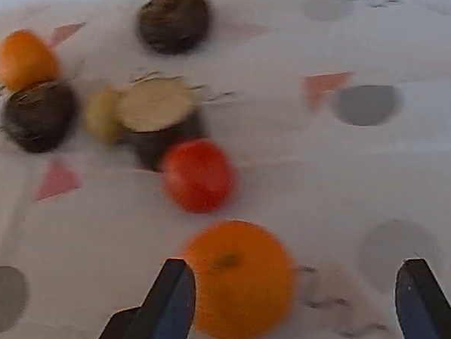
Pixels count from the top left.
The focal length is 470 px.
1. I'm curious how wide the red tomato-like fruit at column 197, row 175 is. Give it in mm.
Roughly 27 mm
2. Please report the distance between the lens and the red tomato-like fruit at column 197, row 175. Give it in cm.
Roughly 17.2 cm
